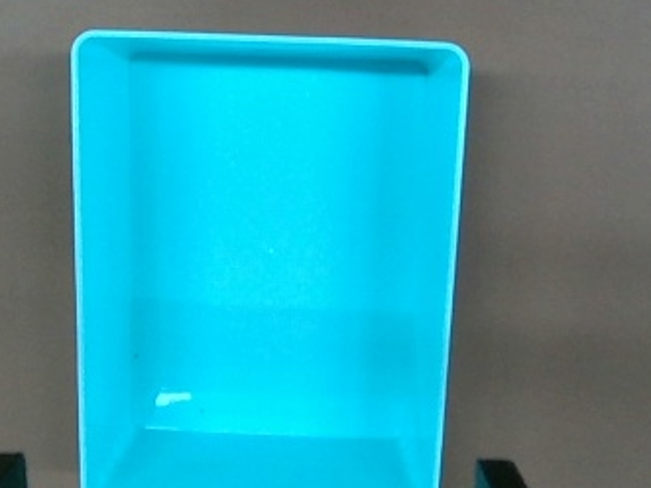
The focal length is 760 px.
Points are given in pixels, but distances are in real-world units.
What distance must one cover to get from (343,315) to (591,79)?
10.03 inches

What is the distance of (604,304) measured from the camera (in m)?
0.59

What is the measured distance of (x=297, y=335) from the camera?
596mm

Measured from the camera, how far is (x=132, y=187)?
0.57m

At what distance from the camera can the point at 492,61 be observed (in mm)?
552

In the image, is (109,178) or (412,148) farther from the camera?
(412,148)

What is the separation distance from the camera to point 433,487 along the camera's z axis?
516mm

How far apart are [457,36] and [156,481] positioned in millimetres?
384

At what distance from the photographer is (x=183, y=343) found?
0.60 meters

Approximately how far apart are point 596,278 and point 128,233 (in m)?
0.36

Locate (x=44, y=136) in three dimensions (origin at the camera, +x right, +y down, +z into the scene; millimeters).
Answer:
(-211, -81, 562)

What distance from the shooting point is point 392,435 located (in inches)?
24.17

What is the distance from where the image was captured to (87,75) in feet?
1.54

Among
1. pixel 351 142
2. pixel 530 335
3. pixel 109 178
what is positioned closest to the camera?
pixel 109 178

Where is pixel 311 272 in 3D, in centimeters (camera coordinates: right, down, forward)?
(-1.1, 2.1, 58.4)

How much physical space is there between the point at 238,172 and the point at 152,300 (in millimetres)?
121

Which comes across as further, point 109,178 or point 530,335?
point 530,335

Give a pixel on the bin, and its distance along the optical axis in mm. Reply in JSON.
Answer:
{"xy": [262, 274], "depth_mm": 584}
